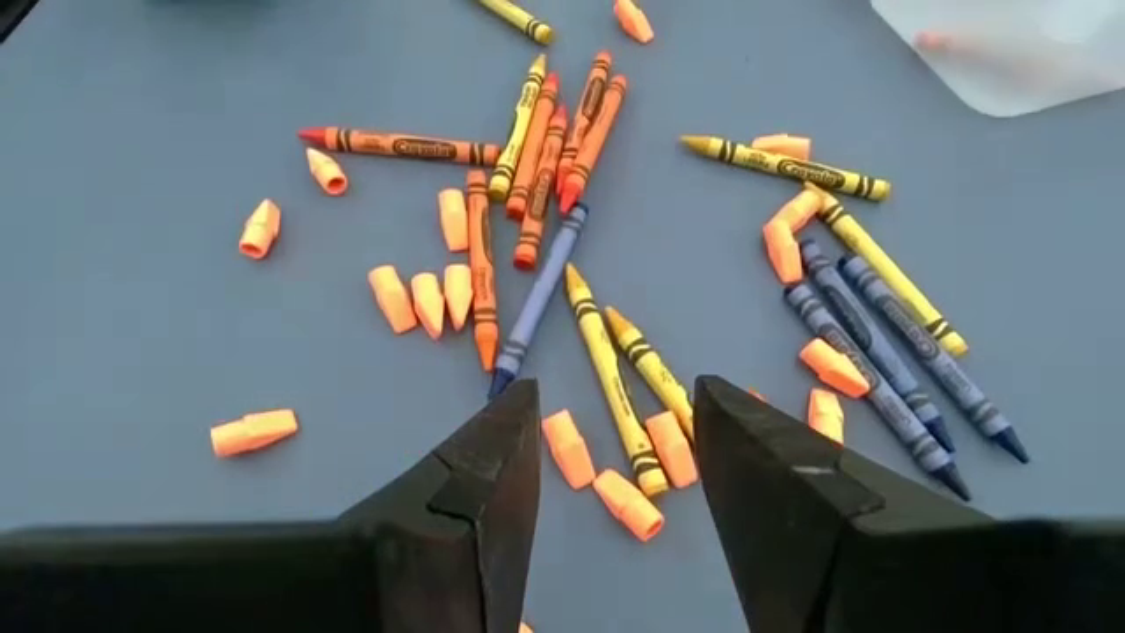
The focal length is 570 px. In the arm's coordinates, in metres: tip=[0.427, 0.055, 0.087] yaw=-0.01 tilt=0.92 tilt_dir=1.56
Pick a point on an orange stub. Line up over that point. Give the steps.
Orange stub: pixel (248, 433)
Going straight down, the gripper lands at: (590, 519)
Error right in the image ≈ -0.113 m
Error up in the image ≈ 0.024 m
Image right, in the arm's axes = (cos(yaw), sin(yaw)) = (cos(-0.01), sin(-0.01)) = (1.000, -0.010)
Image up, in the arm's axes = (-sin(yaw), cos(yaw)) = (0.010, 1.000)
Move = error right × image right + error up × image up = -0.113 × (1.000, -0.010) + 0.024 × (0.010, 1.000) = (-0.113, 0.025) m
Goal = tip + move = (0.427, 0.055) + (-0.113, 0.025) = (0.314, 0.080) m
Length of the move = √((-0.113)² + 0.025²) = 0.116 m
Lined up to begin with (within 0.02 m)? 0.116 ≥ 0.02, so no
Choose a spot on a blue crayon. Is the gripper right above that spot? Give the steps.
Blue crayon: pixel (955, 380)
Going straight down, the gripper lands at: (590, 519)
Error right in the image ≈ 0.134 m
Error up in the image ≈ 0.048 m
Image right, in the arm's axes = (cos(yaw), sin(yaw)) = (cos(-0.01), sin(-0.01)) = (1.000, -0.010)
Image up, in the arm's axes = (-sin(yaw), cos(yaw)) = (0.010, 1.000)
Move = error right × image right + error up × image up = 0.134 × (1.000, -0.010) + 0.048 × (0.010, 1.000) = (0.134, 0.047) m
Goal = tip + move = (0.427, 0.055) + (0.134, 0.047) = (0.561, 0.102) m
Length of the move = √(0.134² + 0.047²) = 0.142 m
Lined up (within 0.02 m)? 0.142 ≥ 0.02, so no
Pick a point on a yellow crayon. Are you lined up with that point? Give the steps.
Yellow crayon: pixel (603, 354)
Going straight down, the gripper lands at: (590, 519)
Error right in the image ≈ 0.004 m
Error up in the image ≈ 0.055 m
Image right, in the arm's axes = (cos(yaw), sin(yaw)) = (cos(-0.01), sin(-0.01)) = (1.000, -0.010)
Image up, in the arm's axes = (-sin(yaw), cos(yaw)) = (0.010, 1.000)
Move = error right × image right + error up × image up = 0.004 × (1.000, -0.010) + 0.055 × (0.010, 1.000) = (0.005, 0.055) m
Goal = tip + move = (0.427, 0.055) + (0.005, 0.055) = (0.432, 0.110) m
Length of the move = √(0.005² + 0.055²) = 0.055 m
Lined up (within 0.02 m)? 0.055 ≥ 0.02, so no
